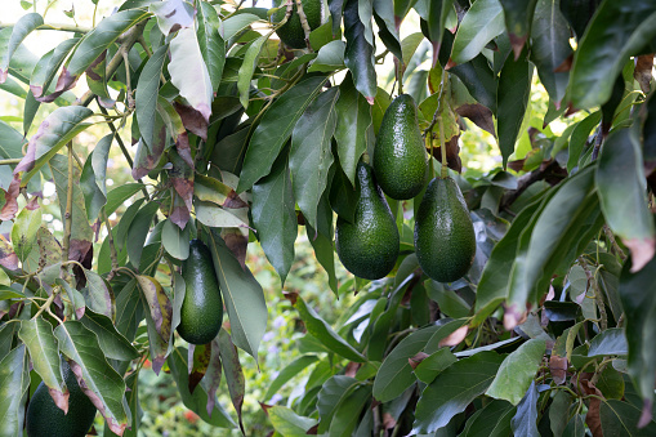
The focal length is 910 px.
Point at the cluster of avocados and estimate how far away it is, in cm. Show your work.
Location: (405, 184)
Edges: (389, 105), (431, 277)
Apparent span = √((431 - 389)² + (277 - 105)²) = 177 px
Physical span ≈ 19.0 cm
Distance = focal length · physical span / apparent span = 910 · 19.0 / 177 = 97.7 cm
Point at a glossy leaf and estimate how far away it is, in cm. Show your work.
Location: (313, 152)
Edges: (309, 224), (322, 93)
Apparent span = √((322 - 309)² + (224 - 93)²) = 132 px
Physical span ≈ 13.5 cm
Distance = focal length · physical span / apparent span = 910 · 13.5 / 132 = 93.1 cm
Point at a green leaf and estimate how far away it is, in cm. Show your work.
Location: (627, 194)
Edges: (614, 130), (639, 268)
Apparent span = √((639 - 614)² + (268 - 130)²) = 140 px
Physical span ≈ 9.5 cm
Distance = focal length · physical span / apparent span = 910 · 9.5 / 140 = 61.8 cm
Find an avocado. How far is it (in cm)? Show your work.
Location: (367, 231)
Edges: (366, 164), (369, 279)
Apparent span = √((369 - 366)² + (279 - 164)²) = 115 px
Physical span ≈ 12.3 cm
Distance = focal length · physical span / apparent span = 910 · 12.3 / 115 = 97.3 cm
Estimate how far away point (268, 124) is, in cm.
95.7
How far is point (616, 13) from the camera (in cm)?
63.1
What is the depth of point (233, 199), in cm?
94.6
